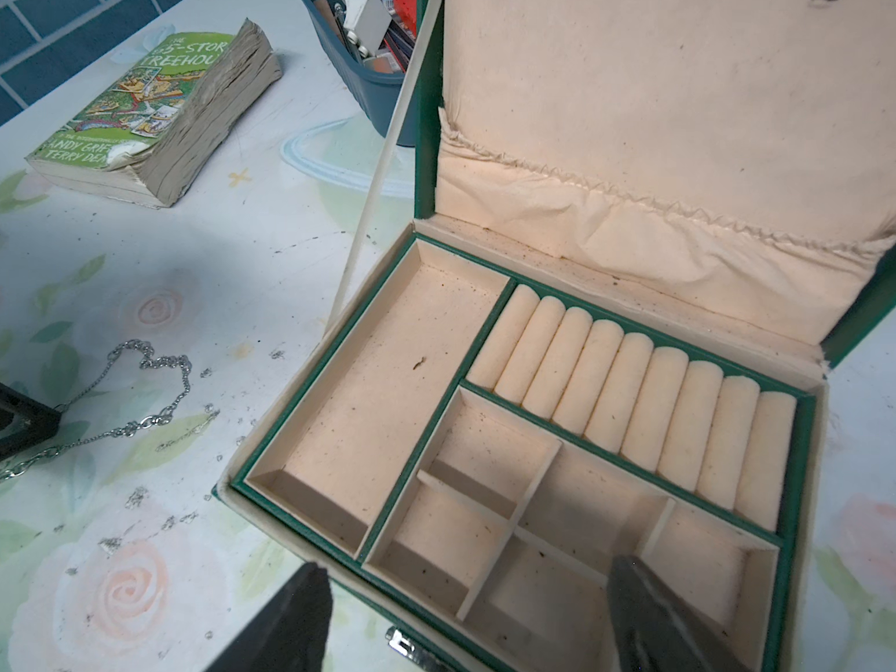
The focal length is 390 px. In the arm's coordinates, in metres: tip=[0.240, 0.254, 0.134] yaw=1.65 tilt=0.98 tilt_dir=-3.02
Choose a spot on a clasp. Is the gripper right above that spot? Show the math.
Clasp: at (422, 646)
Spot straight below the gripper: (471, 579)
Offset right in the picture ≈ -0.020 m
Offset up in the picture ≈ -0.023 m
Picture right, in the arm's axes = (cos(yaw), sin(yaw)) = (cos(1.65), sin(1.65)) = (-0.079, 0.997)
Picture up, in the arm's axes = (-sin(yaw), cos(yaw)) = (-0.997, -0.079)
Move = offset right × picture right + offset up × picture up = -0.020 × (-0.079, 0.997) + (-0.023) × (-0.997, -0.079) = (0.025, -0.018) m
Target = tip + move = (0.240, 0.254) + (0.025, -0.018) = (0.265, 0.236) m
Length of the move = √(0.025² + (-0.018)²) = 0.031 m
Lined up (within 0.02 m)? 0.031 ≥ 0.02, so no
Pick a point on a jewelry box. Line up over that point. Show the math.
Jewelry box: at (380, 401)
Spot straight below the gripper: (471, 579)
Offset right in the picture ≈ -0.047 m
Offset up in the picture ≈ 0.075 m
Picture right, in the arm's axes = (cos(yaw), sin(yaw)) = (cos(1.65), sin(1.65)) = (-0.079, 0.997)
Picture up, in the arm's axes = (-sin(yaw), cos(yaw)) = (-0.997, -0.079)
Move = offset right × picture right + offset up × picture up = -0.047 × (-0.079, 0.997) + 0.075 × (-0.997, -0.079) = (-0.071, -0.053) m
Target = tip + move = (0.240, 0.254) + (-0.071, -0.053) = (0.169, 0.201) m
Length of the move = √((-0.071)² + (-0.053)²) = 0.089 m
Lined up before the move (within 0.02 m)? 0.089 ≥ 0.02, so no
